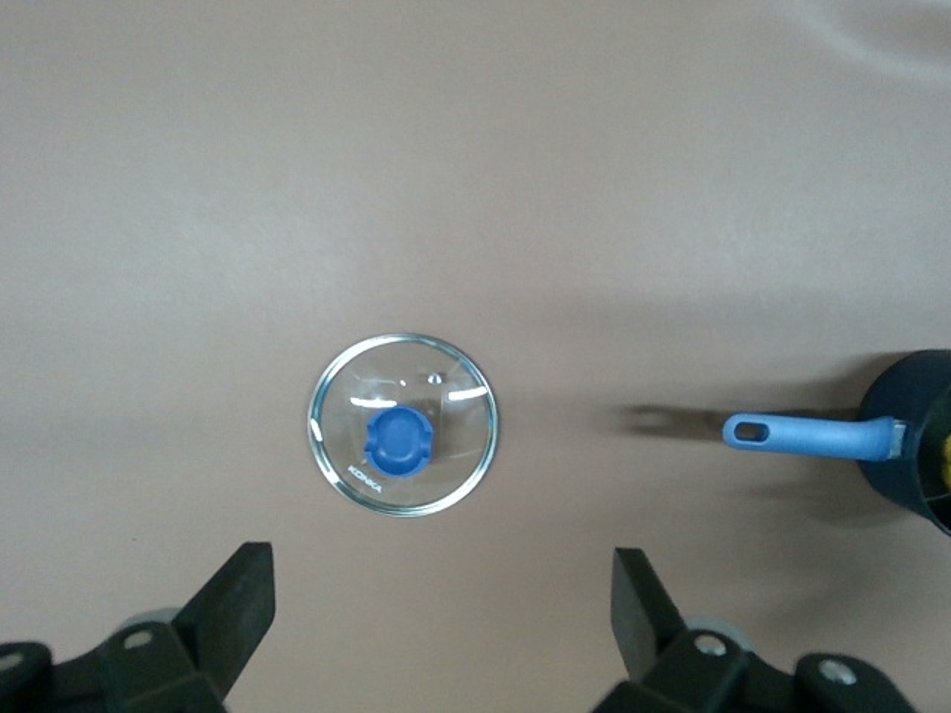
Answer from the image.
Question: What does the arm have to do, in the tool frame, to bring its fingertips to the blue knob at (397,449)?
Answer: left 60 mm; down 39 mm; forward 319 mm

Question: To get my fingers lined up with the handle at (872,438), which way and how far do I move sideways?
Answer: right 330 mm

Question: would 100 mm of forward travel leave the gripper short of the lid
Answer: yes

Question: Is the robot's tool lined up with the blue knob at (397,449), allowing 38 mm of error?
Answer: no

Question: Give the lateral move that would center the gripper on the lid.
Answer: left 53 mm

